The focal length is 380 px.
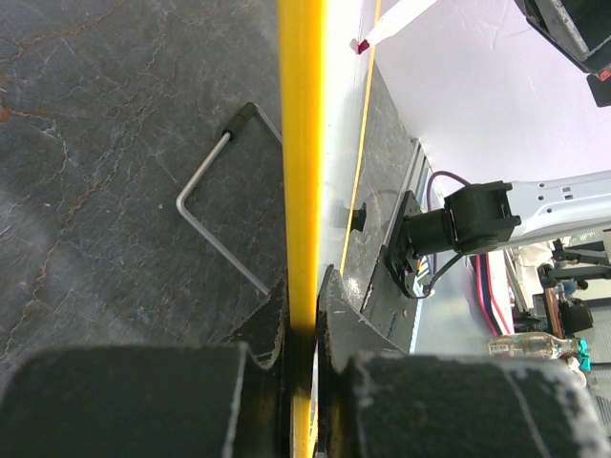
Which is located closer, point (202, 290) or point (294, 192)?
point (294, 192)

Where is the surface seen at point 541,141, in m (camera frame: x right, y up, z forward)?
(0.448, 0.172, 0.722)

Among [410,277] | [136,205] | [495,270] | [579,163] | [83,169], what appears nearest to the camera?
[83,169]

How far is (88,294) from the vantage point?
0.19 meters

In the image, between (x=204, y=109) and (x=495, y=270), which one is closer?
(x=204, y=109)

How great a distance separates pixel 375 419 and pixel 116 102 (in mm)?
250

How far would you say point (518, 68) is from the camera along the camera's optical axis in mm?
666

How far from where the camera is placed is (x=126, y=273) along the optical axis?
0.20 m

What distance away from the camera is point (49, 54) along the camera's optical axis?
0.653ft

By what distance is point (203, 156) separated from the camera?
27.4cm

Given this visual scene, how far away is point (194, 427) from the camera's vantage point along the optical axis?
1.15 inches

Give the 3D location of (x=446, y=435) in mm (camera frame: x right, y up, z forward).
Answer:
(11, -16, 29)

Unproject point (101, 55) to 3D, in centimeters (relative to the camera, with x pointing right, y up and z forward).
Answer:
(-12.8, 10.6, 22.5)

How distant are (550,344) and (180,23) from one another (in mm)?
857

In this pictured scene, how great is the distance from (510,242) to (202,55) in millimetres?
438

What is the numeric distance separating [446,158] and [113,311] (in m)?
0.75

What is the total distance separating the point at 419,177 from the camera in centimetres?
73.9

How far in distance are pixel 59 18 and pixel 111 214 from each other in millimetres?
115

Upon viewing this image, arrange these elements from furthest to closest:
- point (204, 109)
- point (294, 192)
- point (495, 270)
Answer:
1. point (495, 270)
2. point (204, 109)
3. point (294, 192)

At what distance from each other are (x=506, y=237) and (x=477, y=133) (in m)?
0.35

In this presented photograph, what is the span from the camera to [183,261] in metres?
0.24

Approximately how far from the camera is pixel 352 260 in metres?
0.42

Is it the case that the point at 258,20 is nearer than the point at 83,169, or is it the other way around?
the point at 83,169
